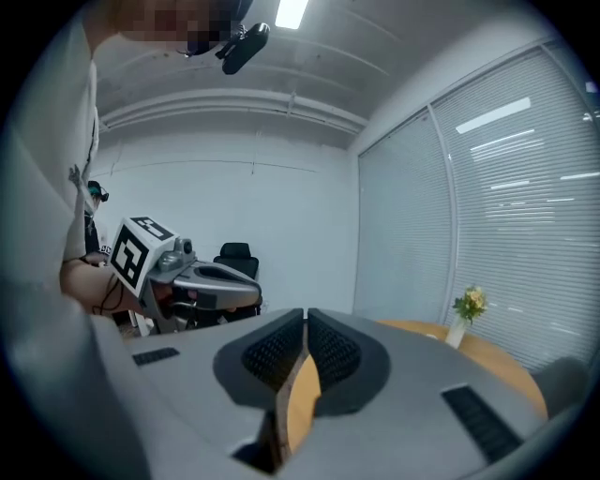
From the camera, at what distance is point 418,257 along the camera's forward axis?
0.96 meters

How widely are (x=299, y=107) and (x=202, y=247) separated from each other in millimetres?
2050

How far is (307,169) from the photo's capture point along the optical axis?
6.034ft

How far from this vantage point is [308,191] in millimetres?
1828

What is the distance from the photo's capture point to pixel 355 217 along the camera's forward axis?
71.09 inches

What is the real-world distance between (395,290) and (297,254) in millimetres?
1155

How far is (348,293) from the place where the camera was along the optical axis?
1.87 m

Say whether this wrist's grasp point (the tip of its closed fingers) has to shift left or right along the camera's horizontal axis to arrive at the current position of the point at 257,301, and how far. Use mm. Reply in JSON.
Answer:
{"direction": "left", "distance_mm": 55}

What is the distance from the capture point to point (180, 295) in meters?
0.12

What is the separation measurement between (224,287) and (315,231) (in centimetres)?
170.5

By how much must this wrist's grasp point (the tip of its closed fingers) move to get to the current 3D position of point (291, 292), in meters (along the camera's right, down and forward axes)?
(-0.173, 0.639, 1.657)

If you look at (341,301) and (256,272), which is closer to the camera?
(256,272)

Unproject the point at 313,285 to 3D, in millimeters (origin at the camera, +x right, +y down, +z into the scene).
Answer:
(113, 607, 1818)

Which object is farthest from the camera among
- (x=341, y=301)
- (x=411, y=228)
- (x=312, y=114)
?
(x=341, y=301)

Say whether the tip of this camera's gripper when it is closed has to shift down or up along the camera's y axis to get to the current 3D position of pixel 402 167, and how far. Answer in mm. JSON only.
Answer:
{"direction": "up", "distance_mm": 734}

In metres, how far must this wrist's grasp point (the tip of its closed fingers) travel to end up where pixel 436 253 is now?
1.20

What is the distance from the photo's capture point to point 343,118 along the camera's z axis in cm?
149.5

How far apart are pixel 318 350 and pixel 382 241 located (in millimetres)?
1509

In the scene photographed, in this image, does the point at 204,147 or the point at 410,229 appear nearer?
the point at 410,229

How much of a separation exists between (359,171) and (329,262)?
4.272 feet

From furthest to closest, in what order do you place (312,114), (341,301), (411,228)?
(341,301) > (312,114) > (411,228)

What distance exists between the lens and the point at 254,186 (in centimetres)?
166.3

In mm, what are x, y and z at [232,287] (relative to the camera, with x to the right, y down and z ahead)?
(-88, 58, 156)

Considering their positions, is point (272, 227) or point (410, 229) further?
point (272, 227)

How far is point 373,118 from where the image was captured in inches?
54.03

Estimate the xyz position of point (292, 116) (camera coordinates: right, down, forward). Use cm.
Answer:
(-16.4, -154.2, 145.1)

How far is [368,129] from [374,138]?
0.21m
